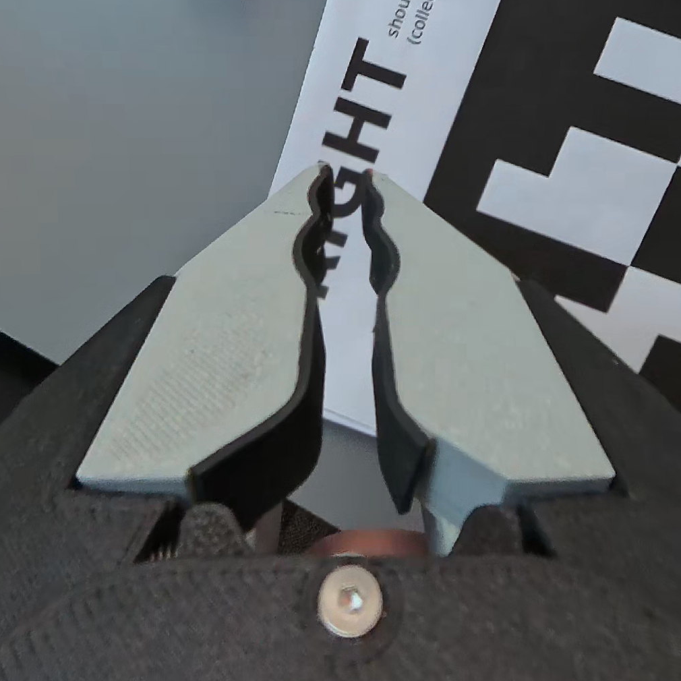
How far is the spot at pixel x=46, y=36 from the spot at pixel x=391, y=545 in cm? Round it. 23 cm
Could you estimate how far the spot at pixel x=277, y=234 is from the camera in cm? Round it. 11 cm
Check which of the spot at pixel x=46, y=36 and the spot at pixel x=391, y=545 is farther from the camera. the spot at pixel x=391, y=545
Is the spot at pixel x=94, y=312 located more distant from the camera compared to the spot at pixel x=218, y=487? yep
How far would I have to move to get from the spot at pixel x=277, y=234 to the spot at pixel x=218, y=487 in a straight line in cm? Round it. 5 cm
